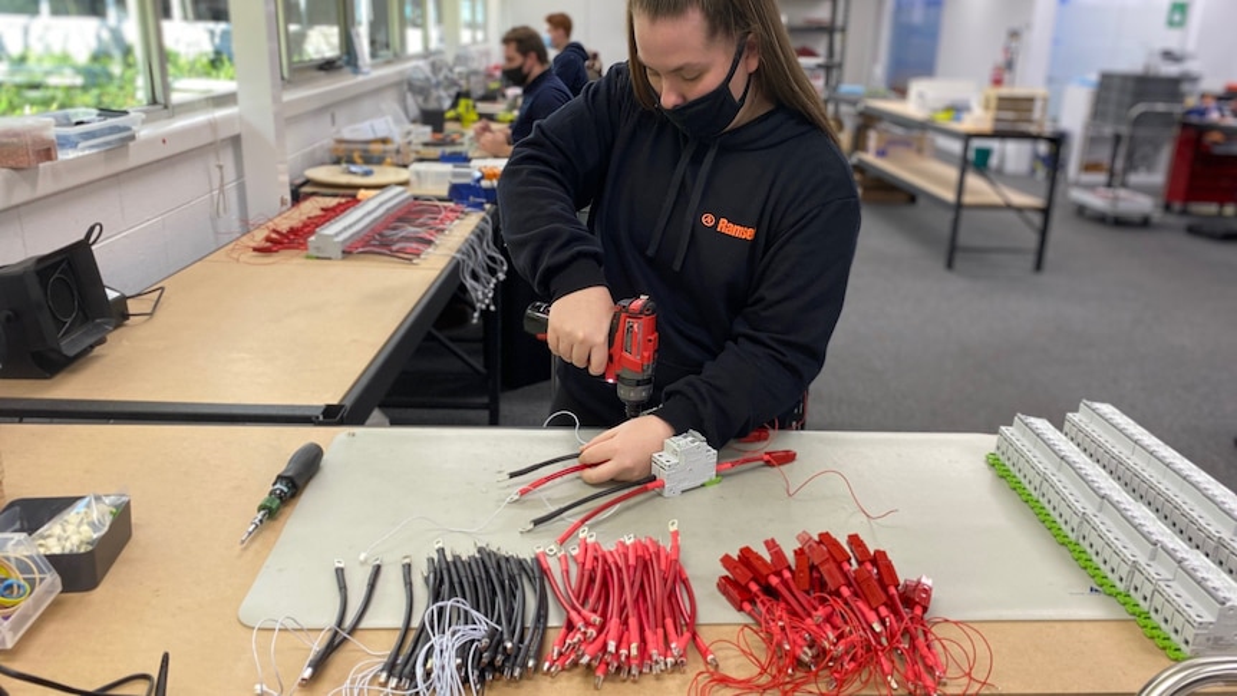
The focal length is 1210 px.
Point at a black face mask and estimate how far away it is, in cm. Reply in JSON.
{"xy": [711, 106], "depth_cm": 186.3}
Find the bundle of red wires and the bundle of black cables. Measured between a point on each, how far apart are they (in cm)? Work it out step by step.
Bundle of red wires: pixel (622, 607), depth: about 144.5 cm
Bundle of black cables: pixel (488, 600), depth: about 144.3 cm
Offset in the image plane: about 15.9 cm
Depth offset = 144.5 - 144.3 = 0.2 cm
Straight-line distance = sqrt(offset in the image plane^2 + depth offset^2) = sqrt(15.9^2 + 0.2^2) = 15.9 cm
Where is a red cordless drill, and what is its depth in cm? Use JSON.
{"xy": [622, 348], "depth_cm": 178.1}
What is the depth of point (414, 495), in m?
1.68
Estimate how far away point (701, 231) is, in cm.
194.8
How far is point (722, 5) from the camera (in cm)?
176.8
